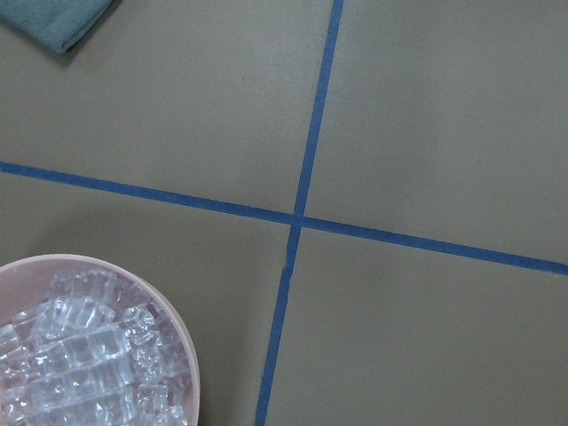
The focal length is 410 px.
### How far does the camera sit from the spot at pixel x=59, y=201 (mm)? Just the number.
391

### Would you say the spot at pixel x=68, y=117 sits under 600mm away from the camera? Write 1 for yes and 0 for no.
1

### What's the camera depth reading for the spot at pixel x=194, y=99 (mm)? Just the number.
397

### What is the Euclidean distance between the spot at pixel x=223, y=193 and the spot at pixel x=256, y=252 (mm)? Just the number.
64

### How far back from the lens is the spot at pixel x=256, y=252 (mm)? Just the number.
382

